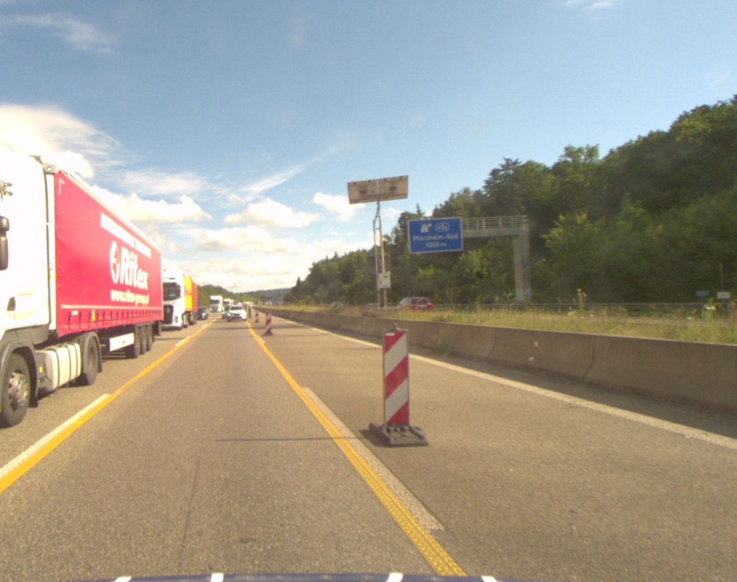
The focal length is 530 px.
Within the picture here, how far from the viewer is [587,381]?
1054cm

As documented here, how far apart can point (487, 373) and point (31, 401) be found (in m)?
9.25

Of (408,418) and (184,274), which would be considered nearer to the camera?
(408,418)

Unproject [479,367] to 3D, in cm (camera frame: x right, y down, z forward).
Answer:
(237, 184, 1375)

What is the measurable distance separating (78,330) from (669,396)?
370 inches

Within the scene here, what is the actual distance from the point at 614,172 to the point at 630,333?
83869 mm

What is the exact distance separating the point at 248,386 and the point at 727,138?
91393mm

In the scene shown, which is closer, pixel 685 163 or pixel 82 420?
pixel 82 420

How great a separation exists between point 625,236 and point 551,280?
1350 cm

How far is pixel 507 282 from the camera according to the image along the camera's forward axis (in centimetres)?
6150

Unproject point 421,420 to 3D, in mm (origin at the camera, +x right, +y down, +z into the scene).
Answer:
(617, 1820, 7818)

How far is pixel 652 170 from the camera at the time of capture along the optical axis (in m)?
85.2

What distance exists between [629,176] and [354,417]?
9123cm

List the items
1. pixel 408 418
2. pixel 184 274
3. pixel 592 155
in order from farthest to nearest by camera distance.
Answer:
pixel 592 155 → pixel 184 274 → pixel 408 418

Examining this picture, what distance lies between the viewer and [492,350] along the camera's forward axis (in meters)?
14.1

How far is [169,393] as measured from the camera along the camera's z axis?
9.34 metres

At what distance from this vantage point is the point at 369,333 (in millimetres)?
24937

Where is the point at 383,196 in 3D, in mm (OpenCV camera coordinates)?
(319, -4430, 26240)

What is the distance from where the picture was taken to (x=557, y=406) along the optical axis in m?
8.97

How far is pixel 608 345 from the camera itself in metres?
10.3

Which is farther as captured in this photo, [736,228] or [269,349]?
[736,228]

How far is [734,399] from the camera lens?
8.07 metres

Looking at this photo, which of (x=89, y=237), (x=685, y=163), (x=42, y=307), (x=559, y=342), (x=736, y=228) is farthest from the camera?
(x=685, y=163)
